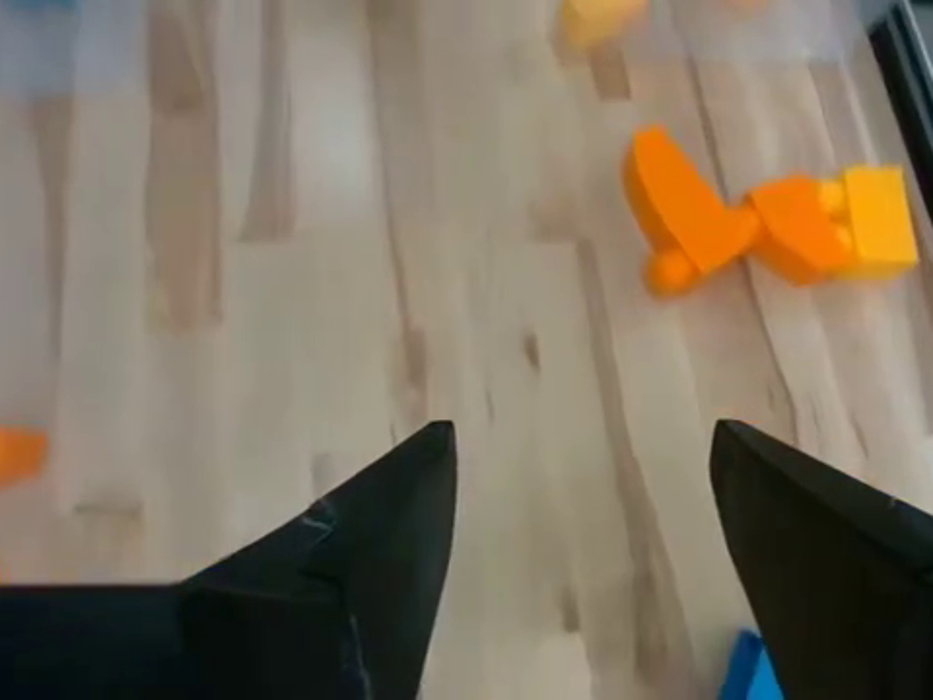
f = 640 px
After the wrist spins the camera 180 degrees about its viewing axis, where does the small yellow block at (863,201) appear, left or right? left
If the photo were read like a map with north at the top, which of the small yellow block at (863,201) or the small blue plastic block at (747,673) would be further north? the small yellow block
